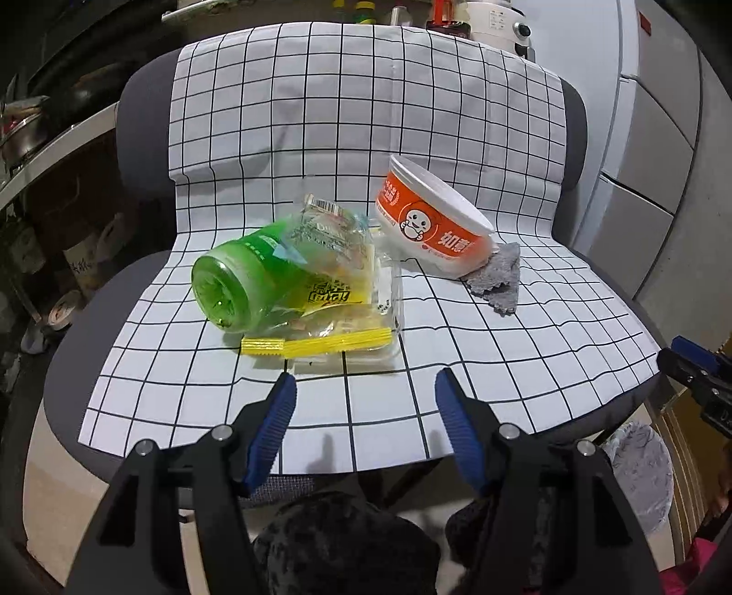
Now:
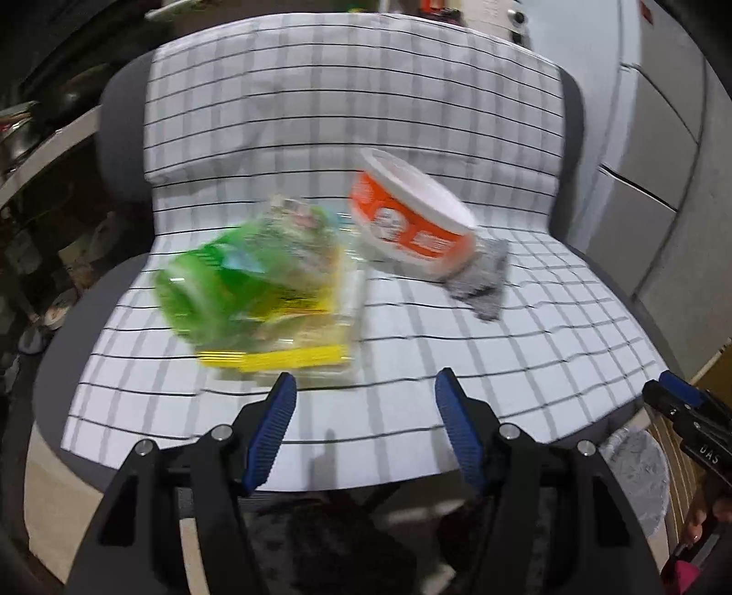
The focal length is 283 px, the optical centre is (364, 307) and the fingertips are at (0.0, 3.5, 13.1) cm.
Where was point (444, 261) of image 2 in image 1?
[463, 260]
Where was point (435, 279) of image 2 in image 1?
[455, 277]
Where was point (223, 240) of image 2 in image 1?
[263, 233]
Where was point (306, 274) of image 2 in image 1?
[343, 268]
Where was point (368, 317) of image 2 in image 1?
[398, 309]
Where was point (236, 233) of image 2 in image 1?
[275, 228]
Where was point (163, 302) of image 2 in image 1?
[203, 290]
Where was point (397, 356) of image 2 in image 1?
[428, 343]
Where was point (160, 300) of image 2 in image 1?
[202, 289]
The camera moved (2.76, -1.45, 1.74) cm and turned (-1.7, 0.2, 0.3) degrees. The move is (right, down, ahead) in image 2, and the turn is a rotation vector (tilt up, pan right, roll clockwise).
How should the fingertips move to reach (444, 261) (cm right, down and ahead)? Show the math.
Match in image 1: (463, 260)
Lens distortion: too large to triangulate
Depth ≈ 27.7 cm
Right of the camera ≈ 8.2 cm
Down from the camera ≈ -4.6 cm
From the fingertips = (right, down, depth) - fingertips = (8.2, -4.6, 27.7) - (0.0, 3.5, 13.1) = (8.2, -8.1, 14.6) cm
Would closing now pinch that exact spot? no
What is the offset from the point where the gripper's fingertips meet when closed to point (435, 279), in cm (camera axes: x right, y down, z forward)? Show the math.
Match in image 1: (455, 277)
Lens distortion: too large to triangulate
Depth ≈ 29.9 cm
Right of the camera ≈ 7.8 cm
Down from the camera ≈ -3.0 cm
From the fingertips = (right, down, depth) - fingertips = (7.8, -3.0, 29.9) - (0.0, 3.5, 13.1) = (7.8, -6.5, 16.8) cm
Would closing now pinch that exact spot? no
